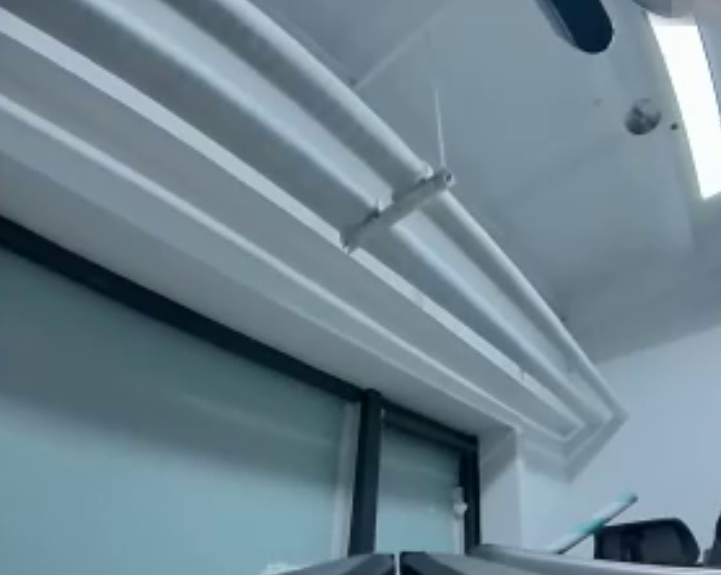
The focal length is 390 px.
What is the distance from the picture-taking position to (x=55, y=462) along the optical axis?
2.718 ft

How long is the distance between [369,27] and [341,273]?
1.280m

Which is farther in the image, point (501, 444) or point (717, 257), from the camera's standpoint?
point (717, 257)

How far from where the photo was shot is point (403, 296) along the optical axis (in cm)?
147.0

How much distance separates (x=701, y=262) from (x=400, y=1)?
2.771m

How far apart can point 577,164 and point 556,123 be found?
0.334 m

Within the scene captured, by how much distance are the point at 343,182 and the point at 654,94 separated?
1921 millimetres

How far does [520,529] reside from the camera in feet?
5.313

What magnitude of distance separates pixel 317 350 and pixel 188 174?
2.407ft

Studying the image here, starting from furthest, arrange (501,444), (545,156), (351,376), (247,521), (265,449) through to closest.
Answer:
(545,156)
(501,444)
(351,376)
(265,449)
(247,521)

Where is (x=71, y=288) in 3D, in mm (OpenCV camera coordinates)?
(-880, -21, 1058)

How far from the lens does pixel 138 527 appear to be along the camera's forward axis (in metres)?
0.892

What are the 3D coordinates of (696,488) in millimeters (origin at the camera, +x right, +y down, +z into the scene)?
(2071, 1165, 1710)

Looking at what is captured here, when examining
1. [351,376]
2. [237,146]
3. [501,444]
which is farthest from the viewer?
[501,444]

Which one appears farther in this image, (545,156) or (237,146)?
(545,156)

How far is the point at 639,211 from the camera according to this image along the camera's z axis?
2386 millimetres

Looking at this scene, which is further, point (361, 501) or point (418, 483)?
point (418, 483)

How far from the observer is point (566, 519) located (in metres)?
2.078

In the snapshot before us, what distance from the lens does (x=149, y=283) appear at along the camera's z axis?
1160 mm

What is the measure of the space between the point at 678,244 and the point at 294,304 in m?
2.976

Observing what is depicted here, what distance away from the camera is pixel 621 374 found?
2.479 metres

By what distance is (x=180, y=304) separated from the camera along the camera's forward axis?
124.0 cm

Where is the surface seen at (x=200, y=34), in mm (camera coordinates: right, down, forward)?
(-382, -618, 856)
